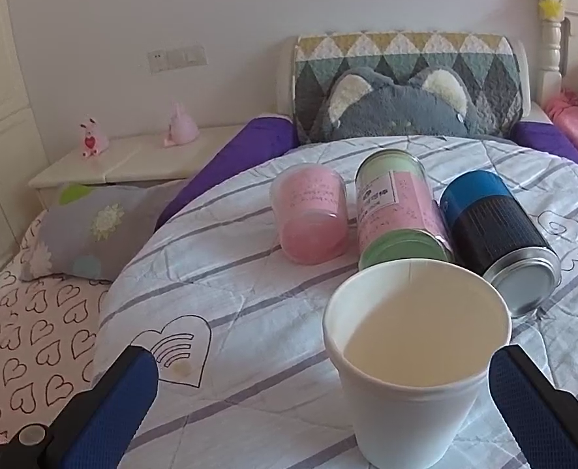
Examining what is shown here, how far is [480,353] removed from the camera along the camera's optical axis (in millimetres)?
146

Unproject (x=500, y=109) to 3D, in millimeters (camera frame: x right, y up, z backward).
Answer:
(579, 349, -966)

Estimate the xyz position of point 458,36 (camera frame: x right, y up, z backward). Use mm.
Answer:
(497, 596, -1025)

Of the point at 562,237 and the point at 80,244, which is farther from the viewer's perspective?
the point at 80,244

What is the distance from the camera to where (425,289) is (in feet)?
0.578

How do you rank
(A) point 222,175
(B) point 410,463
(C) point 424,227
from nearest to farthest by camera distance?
(B) point 410,463, (C) point 424,227, (A) point 222,175

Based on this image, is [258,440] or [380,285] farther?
[258,440]

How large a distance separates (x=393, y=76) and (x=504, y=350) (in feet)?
3.560

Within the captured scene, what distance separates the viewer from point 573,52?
0.955 metres

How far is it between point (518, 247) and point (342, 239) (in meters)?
0.140

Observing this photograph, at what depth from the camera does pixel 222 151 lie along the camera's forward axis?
0.982 m

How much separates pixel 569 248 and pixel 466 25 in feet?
3.518

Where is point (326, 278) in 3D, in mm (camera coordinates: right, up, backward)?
(29, -35, -312)

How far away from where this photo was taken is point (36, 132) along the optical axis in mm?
1748

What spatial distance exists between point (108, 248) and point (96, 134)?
0.708 meters

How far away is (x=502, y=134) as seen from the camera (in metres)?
0.978

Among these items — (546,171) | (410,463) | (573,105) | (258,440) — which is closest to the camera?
(410,463)

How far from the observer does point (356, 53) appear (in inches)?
42.33

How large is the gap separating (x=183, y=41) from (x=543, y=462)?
156.3cm

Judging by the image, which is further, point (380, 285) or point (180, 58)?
point (180, 58)

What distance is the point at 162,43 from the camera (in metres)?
1.369

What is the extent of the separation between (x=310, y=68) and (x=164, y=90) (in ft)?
2.213

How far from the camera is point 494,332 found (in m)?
0.142
